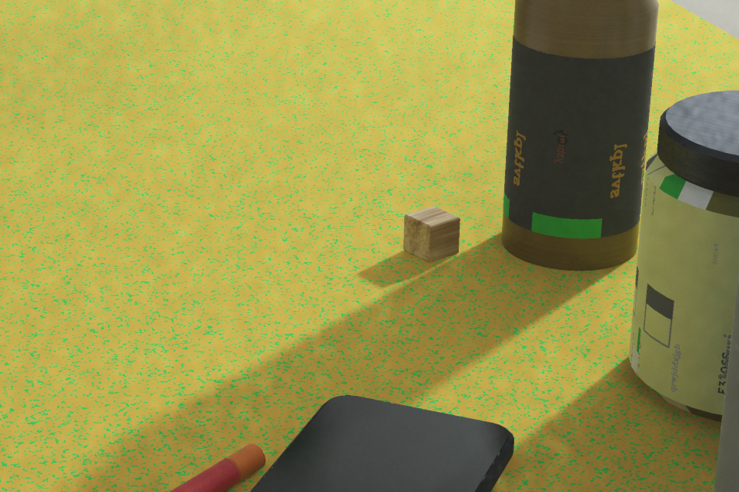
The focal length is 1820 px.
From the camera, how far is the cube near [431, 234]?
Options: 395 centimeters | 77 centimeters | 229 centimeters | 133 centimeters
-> 77 centimeters
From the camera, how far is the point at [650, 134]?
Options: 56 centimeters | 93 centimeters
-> 93 centimeters
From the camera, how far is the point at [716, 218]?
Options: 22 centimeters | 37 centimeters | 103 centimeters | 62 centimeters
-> 62 centimeters
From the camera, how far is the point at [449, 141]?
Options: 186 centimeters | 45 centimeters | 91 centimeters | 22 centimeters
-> 91 centimeters
